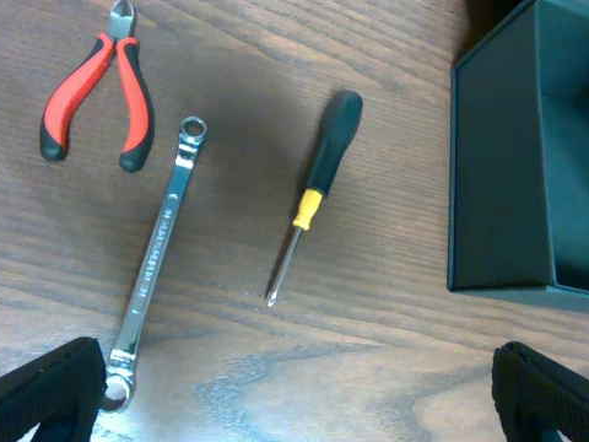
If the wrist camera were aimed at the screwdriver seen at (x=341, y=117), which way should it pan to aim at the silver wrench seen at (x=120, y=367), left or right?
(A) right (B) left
B

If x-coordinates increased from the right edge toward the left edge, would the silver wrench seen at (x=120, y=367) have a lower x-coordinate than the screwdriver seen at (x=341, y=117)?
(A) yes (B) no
B

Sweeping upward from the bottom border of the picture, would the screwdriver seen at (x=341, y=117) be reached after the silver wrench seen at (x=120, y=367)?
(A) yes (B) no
A

